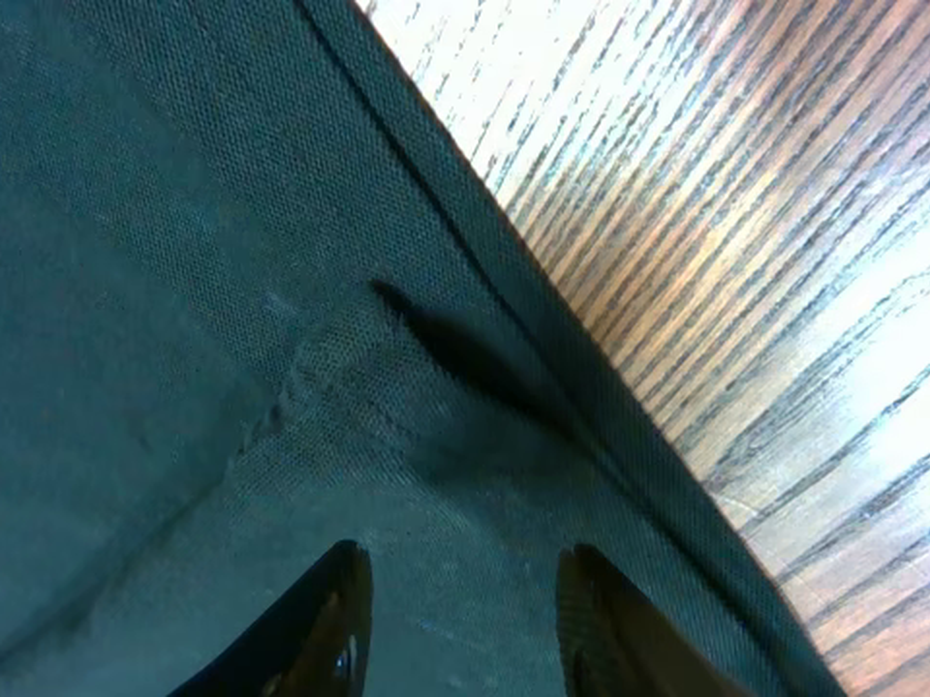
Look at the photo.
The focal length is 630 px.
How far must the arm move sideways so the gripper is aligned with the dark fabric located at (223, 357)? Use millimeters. left by 51
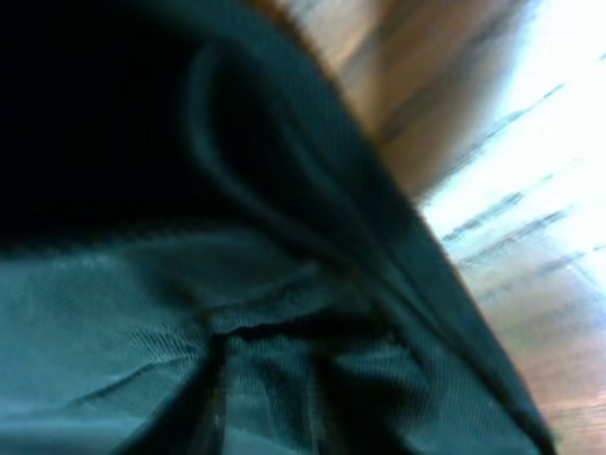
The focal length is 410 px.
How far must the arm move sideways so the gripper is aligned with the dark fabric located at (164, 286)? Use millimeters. left by 20
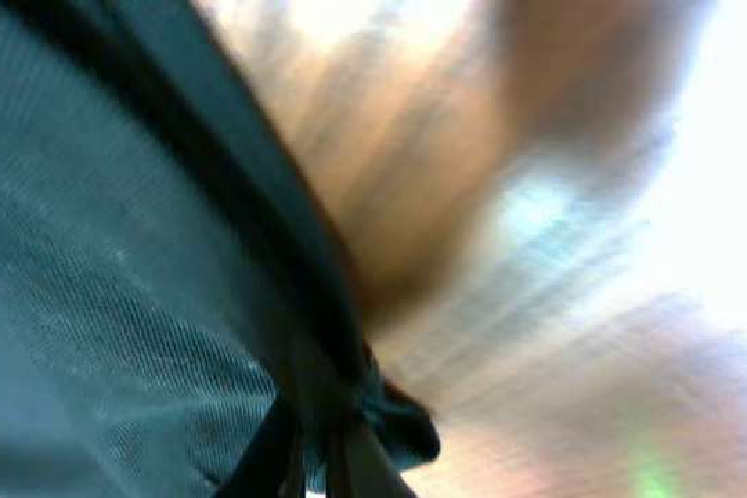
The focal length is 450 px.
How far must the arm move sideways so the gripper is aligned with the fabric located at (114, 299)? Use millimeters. left by 41
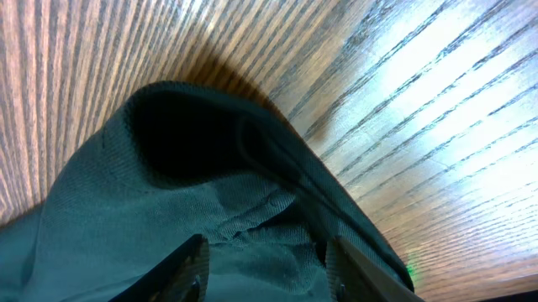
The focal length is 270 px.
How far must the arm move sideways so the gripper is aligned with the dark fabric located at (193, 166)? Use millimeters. left by 28
